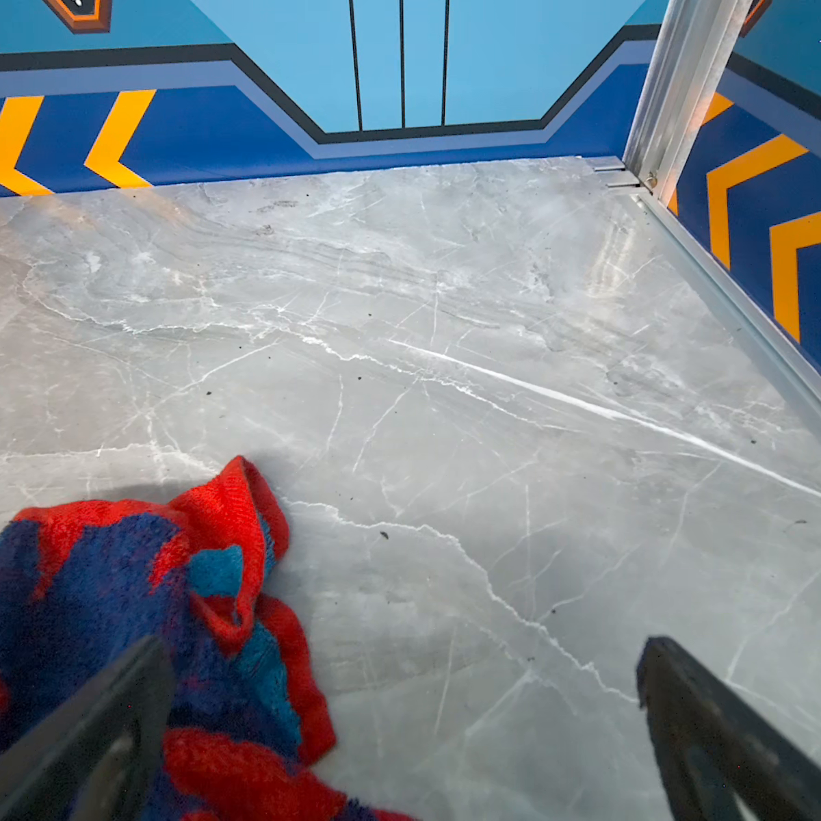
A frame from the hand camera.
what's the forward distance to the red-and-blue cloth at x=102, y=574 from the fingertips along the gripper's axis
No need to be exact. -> 5 cm
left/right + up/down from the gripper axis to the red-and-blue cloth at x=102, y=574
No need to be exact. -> 10 cm left / 3 cm down
